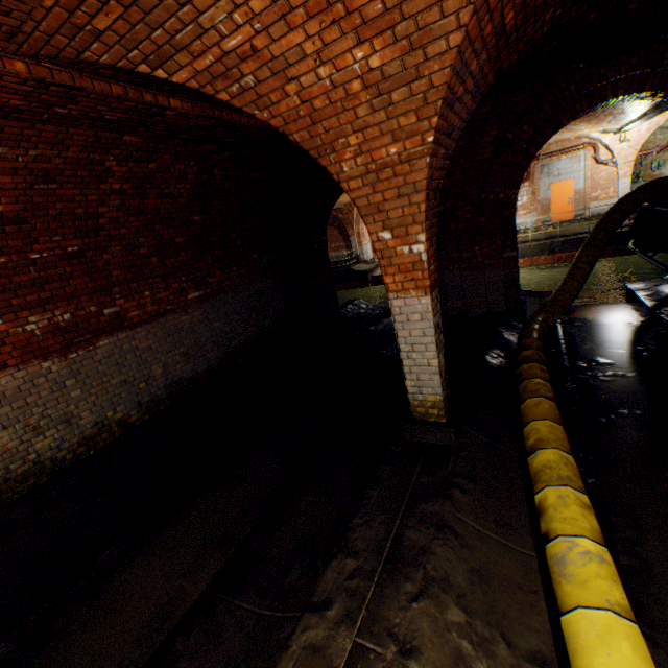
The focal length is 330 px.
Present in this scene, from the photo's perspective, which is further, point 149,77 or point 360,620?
point 149,77

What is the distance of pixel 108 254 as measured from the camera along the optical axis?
5.27 meters

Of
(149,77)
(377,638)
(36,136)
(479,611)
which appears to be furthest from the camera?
(36,136)

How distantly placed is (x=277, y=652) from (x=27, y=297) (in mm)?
5099

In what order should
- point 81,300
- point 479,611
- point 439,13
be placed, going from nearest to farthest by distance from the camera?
point 439,13 < point 479,611 < point 81,300

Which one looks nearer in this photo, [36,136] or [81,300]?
[36,136]

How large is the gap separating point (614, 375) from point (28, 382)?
343 inches

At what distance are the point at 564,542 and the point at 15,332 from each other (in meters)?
6.39

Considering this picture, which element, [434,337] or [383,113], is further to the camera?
[434,337]

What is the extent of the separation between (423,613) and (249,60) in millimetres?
4239

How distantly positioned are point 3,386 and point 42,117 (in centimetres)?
334

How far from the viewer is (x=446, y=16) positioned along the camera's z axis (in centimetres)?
212

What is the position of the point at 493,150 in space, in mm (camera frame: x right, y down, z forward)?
(3219, -3704, 6754)

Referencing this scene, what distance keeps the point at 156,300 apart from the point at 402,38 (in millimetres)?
5531

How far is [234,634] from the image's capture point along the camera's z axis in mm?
2770

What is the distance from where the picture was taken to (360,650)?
2225 mm

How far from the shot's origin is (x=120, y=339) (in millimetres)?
5586

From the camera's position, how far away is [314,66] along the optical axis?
8.25ft

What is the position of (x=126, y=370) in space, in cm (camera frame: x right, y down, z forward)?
(-351, 61, 566)

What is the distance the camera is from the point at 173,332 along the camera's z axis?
6.43 meters

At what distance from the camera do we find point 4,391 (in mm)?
4344

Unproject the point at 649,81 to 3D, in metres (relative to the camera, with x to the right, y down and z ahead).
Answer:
(5.17, -4.13, 5.47)

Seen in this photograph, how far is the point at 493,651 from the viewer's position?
2248mm
